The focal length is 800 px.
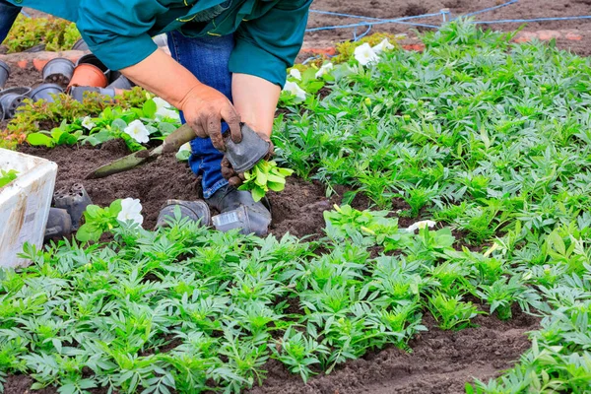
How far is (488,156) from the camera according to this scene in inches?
134

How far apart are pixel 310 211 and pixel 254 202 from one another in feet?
0.77

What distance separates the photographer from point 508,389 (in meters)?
2.01

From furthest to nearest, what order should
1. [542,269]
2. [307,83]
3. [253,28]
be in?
1. [307,83]
2. [253,28]
3. [542,269]

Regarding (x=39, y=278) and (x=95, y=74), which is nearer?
(x=39, y=278)

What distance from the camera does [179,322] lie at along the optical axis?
238 cm

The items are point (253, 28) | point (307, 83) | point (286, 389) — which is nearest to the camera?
point (286, 389)

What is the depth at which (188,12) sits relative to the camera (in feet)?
9.36

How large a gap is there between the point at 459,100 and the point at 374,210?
0.93 metres

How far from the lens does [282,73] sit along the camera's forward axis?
3.32 meters

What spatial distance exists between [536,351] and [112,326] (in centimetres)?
120

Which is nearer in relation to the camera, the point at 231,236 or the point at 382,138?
the point at 231,236

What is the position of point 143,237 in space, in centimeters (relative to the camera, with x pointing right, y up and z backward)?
(-55, -15, -285)

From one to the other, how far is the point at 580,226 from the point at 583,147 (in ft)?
2.70

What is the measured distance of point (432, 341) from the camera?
2.38 meters

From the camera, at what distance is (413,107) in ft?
12.8

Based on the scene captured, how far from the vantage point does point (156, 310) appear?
2383 millimetres

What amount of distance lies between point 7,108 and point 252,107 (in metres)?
1.84

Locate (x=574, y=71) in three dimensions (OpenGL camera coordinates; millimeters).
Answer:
(1482, 667, -4227)

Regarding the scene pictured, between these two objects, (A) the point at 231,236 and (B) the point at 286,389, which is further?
(A) the point at 231,236

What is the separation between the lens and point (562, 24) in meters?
5.60

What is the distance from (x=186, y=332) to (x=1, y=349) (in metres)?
0.53

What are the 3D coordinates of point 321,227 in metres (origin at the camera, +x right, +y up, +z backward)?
(0.10, -0.12, -3.09)
